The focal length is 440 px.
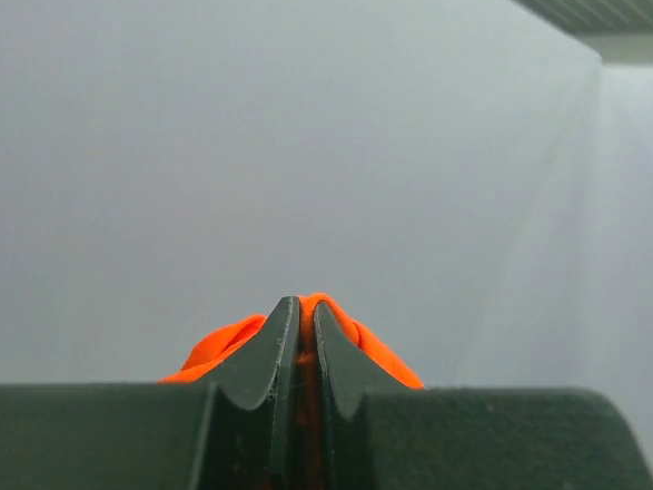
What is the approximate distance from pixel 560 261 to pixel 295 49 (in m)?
0.651

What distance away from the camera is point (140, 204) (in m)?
0.572

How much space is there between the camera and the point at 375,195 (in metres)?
0.754

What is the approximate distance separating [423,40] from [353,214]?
0.965 feet

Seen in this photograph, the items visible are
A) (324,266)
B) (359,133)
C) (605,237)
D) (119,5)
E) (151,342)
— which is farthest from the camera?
(605,237)

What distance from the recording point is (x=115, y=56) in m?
0.495

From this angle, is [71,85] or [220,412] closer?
[220,412]

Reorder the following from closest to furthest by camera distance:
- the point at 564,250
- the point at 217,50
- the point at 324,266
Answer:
the point at 217,50 → the point at 324,266 → the point at 564,250

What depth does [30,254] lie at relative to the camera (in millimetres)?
527

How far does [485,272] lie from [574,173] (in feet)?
0.852

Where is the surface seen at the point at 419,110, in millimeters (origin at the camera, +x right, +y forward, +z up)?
(155, 740, 223)

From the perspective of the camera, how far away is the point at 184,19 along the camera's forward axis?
0.520 m

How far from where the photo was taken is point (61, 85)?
47.8 cm

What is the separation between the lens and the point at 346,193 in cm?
72.4

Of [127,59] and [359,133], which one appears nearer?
[127,59]

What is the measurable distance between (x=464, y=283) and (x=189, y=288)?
22.55 inches

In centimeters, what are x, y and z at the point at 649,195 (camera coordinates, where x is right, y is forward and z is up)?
(55.9, 77.4, 8.5)

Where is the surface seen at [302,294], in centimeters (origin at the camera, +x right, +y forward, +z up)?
(-4.3, 75.3, -8.6)

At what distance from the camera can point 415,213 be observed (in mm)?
808

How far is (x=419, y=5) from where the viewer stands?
67.6 centimetres

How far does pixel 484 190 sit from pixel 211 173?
539mm

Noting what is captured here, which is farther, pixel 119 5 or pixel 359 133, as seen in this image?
pixel 359 133

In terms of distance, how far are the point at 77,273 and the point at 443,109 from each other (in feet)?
2.059
